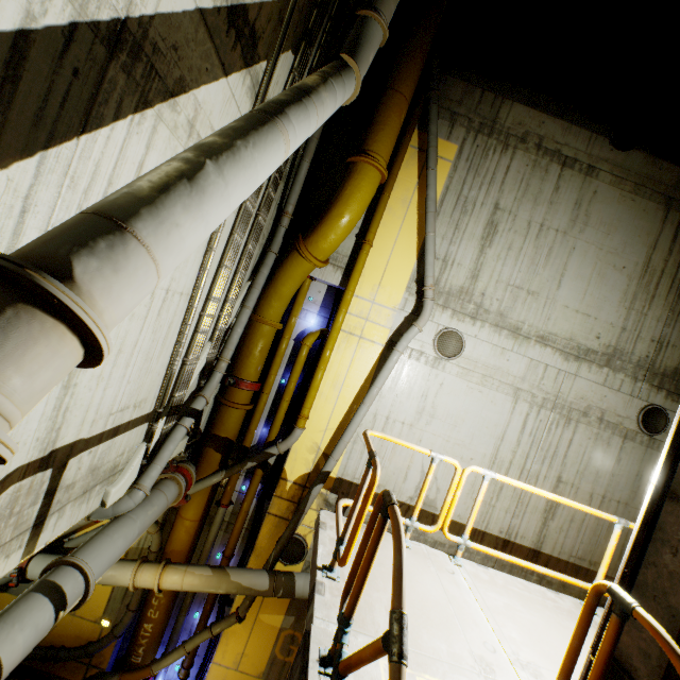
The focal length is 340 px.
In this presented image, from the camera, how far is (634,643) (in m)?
2.59

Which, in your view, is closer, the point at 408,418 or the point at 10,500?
the point at 10,500

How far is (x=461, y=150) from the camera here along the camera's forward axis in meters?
8.66

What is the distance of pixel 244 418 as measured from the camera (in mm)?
9031

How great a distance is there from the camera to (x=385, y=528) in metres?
2.54

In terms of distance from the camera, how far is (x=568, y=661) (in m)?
2.57

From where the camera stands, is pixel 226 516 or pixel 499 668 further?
pixel 226 516

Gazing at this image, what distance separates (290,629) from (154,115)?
35.9 feet

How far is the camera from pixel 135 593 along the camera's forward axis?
830 cm

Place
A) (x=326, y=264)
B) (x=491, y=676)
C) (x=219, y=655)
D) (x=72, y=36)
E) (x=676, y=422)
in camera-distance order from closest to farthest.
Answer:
(x=72, y=36) < (x=676, y=422) < (x=491, y=676) < (x=326, y=264) < (x=219, y=655)

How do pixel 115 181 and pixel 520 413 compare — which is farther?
pixel 520 413

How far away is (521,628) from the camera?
3814 millimetres

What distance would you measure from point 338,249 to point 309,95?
4.88 metres

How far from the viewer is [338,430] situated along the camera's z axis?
8.65 metres

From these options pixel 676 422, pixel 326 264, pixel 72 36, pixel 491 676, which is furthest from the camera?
pixel 326 264

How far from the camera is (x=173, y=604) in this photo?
8586 millimetres

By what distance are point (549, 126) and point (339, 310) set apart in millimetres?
7201

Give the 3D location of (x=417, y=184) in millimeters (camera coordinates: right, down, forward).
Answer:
(1958, -3956, 8641)

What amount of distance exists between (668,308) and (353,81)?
9.65m

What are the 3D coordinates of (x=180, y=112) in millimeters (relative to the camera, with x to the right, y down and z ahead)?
(-1673, -2384, 3557)

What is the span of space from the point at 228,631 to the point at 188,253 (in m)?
10.4

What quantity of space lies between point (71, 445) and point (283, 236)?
5923 mm

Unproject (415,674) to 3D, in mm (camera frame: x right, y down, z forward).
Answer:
(617, 2712, 2760)
